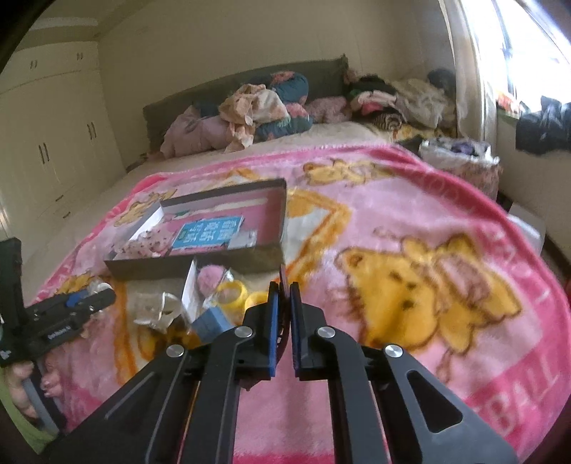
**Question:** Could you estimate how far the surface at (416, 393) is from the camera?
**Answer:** 4.4 cm.

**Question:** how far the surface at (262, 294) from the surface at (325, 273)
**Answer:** It's about 7.2 cm.

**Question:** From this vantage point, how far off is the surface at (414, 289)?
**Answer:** Roughly 18.4 cm.

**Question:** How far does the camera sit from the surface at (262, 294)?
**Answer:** 20.9 cm from the camera.

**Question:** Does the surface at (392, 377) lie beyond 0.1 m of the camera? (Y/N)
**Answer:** N.

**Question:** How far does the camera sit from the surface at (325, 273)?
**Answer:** 23.4 cm or so.

